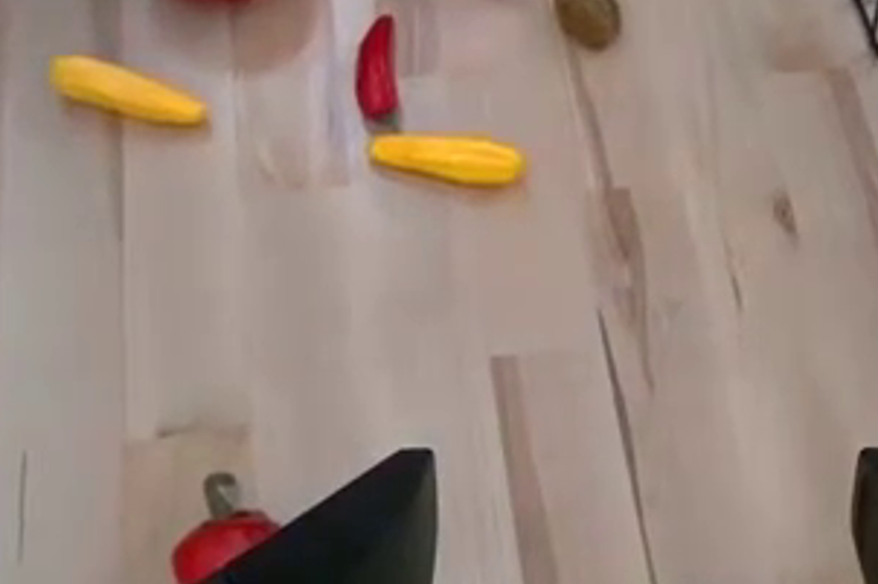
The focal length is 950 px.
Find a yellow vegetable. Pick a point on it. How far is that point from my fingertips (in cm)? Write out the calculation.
Where the fingertips would meet: pixel (672, 501), depth: about 10.9 cm
Yellow vegetable: pixel (97, 82), depth: about 36.7 cm
Forward = object depth - fingertip depth = 36.7 - 10.9 = 25.8 cm
Right of the fingertips: about -19.8 cm
Down from the fingertips: about -11.8 cm
Total distance = sqrt(forward^2 + right^2 + down^2) = sqrt(25.8^2 + (-19.8)^2 + (-11.8)^2) = 34.6 cm
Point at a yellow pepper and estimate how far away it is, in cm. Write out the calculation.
Pixel: (457, 158)
Opposite edges: (370, 155), (520, 164)
Size in the image = sqrt((520 - 370)^2 + (164 - 155)^2) = 150 px
Physical size: about 6.0 cm
Depth = focal length * physical size / size in the image = 950 * 6.0 / 150 = 38.0 cm
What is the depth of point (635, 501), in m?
0.341
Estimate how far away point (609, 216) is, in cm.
38.1
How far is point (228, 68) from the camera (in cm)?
39.2
